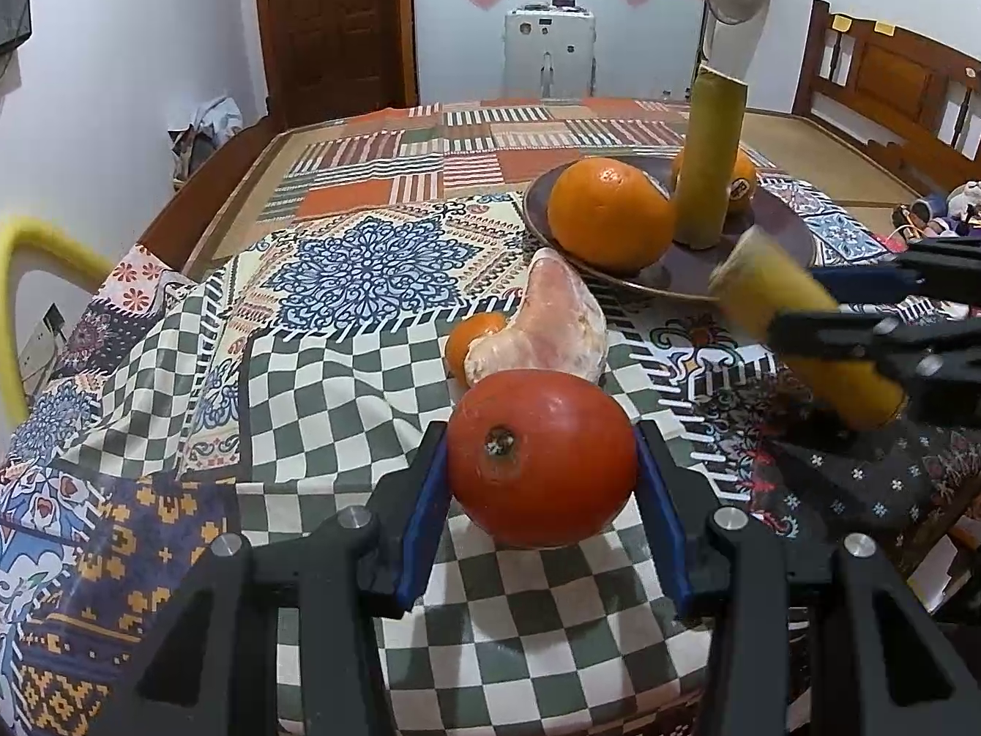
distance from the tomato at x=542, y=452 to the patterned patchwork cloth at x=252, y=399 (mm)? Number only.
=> 160
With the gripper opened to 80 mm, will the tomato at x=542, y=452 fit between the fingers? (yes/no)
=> Yes
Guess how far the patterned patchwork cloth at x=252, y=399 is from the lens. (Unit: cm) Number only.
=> 17.5
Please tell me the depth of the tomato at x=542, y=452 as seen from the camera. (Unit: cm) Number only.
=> 9.2
